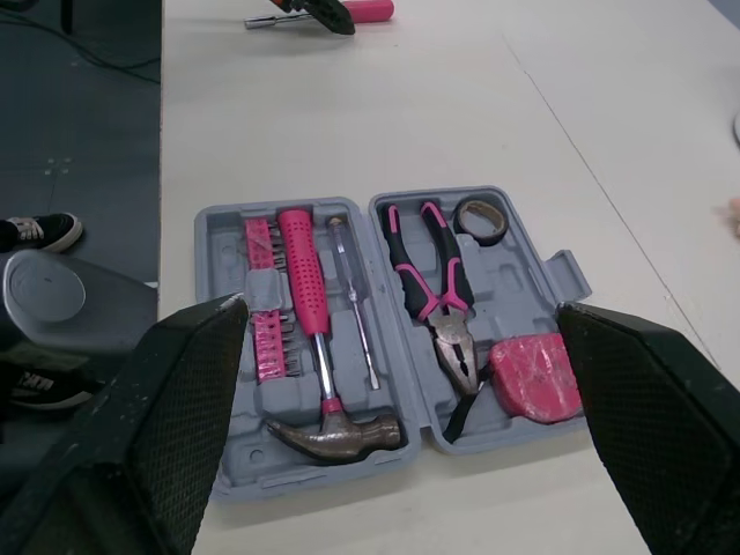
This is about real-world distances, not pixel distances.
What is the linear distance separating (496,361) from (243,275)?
0.595ft

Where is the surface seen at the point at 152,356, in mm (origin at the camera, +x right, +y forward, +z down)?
(-33, 67, 11)

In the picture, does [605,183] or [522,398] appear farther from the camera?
[605,183]

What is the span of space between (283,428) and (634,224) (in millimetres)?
351

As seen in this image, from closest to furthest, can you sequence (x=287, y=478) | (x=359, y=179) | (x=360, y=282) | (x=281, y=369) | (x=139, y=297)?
1. (x=287, y=478)
2. (x=281, y=369)
3. (x=360, y=282)
4. (x=359, y=179)
5. (x=139, y=297)

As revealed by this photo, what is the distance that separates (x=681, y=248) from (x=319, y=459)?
363 mm

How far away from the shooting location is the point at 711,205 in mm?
435

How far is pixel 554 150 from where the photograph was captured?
0.44 m

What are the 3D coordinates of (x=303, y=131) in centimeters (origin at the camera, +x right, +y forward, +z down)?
(-6.3, 41.3, -13.9)

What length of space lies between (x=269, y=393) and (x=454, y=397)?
4.52 inches

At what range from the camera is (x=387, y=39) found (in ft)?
1.68

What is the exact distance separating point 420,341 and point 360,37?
386 mm

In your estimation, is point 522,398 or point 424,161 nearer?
point 522,398

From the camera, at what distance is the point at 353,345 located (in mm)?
287

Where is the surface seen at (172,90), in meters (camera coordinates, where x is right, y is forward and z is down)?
(-0.192, 0.429, -0.185)

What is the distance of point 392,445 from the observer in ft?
0.85

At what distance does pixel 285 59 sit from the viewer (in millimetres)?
470

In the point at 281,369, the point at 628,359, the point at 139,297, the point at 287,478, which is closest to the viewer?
the point at 628,359

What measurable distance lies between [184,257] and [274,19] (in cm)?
32.9

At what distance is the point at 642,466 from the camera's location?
0.07 m

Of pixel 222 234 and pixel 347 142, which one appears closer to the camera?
pixel 222 234

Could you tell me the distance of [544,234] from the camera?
38.0cm

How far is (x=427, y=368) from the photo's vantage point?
0.933 feet
